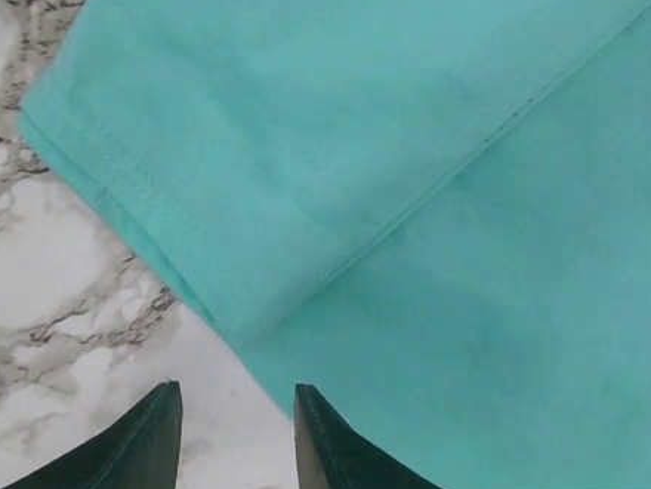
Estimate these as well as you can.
1. what sideways move puts the gripper in line with the fabric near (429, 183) (centimetres)?
6.2 cm right
2. The fabric: how far in front of the fingers, along the direction the hand points (centimetres)?
approx. 7.5 cm
